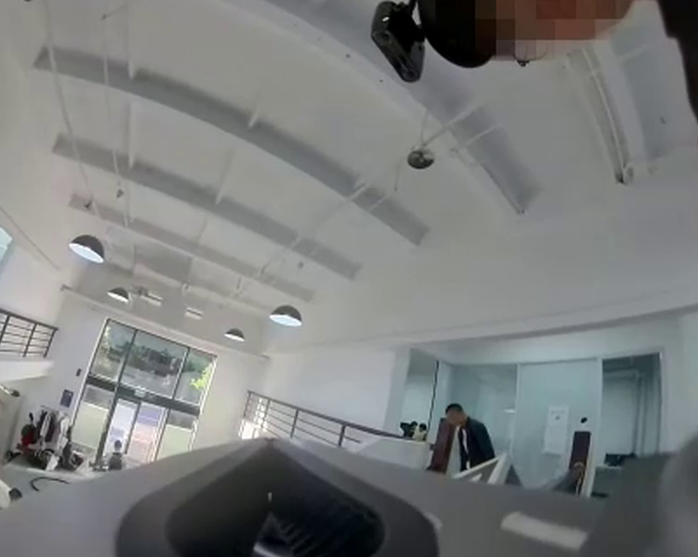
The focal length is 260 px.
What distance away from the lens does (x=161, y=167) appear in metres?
2.887

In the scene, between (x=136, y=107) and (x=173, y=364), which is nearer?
(x=136, y=107)

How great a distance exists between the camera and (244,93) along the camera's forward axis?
2.167m

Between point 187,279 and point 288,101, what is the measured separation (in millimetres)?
4515

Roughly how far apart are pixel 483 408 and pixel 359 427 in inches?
89.43

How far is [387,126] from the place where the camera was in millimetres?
2445

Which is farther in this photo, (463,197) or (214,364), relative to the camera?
(214,364)

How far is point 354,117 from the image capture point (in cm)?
239.9

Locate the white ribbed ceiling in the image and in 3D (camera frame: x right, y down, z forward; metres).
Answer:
(241,134), at (-1.006, -1.502, 2.414)

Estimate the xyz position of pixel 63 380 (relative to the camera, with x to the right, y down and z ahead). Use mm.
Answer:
(-6474, 2253, 3513)

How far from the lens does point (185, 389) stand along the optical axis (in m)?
5.589

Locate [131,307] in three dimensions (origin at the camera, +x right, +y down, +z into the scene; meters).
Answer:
(-5.124, 0.569, 4.888)

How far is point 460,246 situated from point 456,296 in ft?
2.084

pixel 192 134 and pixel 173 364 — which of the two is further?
pixel 173 364

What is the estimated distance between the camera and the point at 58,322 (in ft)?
12.340

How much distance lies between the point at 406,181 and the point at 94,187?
453.5cm

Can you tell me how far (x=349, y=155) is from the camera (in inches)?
110.47

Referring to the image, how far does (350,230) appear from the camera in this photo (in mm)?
3845
